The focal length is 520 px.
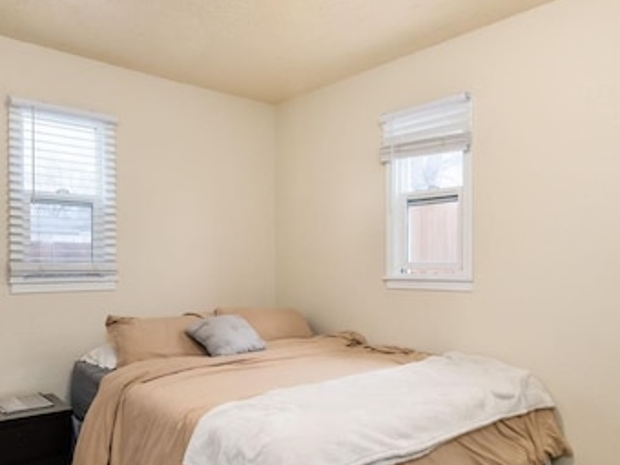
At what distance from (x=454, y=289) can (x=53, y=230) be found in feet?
7.92

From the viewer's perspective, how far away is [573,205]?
2608mm

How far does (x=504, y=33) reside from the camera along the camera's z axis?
291cm

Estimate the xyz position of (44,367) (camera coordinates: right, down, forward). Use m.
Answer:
(-1.58, 0.81, 3.01)

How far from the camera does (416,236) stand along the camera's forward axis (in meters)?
3.34

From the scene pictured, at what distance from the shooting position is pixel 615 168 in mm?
2481

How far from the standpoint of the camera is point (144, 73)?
11.9ft

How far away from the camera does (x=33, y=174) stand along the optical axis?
3.07 m

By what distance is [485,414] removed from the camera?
2162 mm

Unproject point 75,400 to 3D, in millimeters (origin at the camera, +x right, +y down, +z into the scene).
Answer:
(-1371, 985, 2946)

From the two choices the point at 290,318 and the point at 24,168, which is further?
the point at 290,318

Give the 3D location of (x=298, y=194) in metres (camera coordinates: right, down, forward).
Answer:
(-0.10, -0.29, 4.13)

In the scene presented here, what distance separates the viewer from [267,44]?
10.4 feet

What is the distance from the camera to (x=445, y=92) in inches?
125

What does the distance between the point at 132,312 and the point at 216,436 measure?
72.1 inches

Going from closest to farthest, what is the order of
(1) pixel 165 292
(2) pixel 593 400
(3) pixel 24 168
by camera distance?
(2) pixel 593 400, (3) pixel 24 168, (1) pixel 165 292

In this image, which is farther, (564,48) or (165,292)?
(165,292)

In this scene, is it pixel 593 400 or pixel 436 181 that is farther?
pixel 436 181

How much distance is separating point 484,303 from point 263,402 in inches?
58.1

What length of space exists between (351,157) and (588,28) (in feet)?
5.19

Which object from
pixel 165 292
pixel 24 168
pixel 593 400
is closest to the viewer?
pixel 593 400

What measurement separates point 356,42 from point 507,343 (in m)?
1.92

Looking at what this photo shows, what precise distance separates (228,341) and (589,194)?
2058mm
